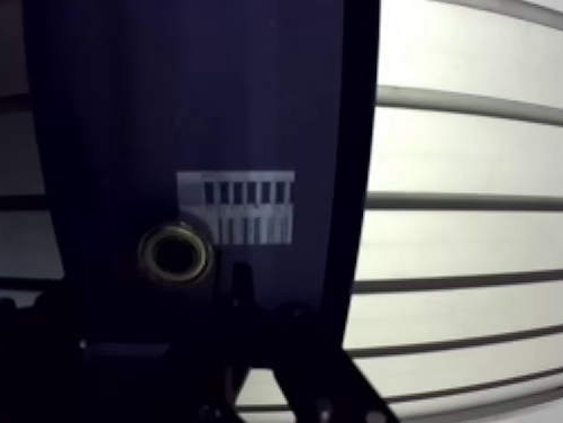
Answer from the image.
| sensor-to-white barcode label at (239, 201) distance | 18.8cm |
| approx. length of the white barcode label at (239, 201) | 4.9cm |
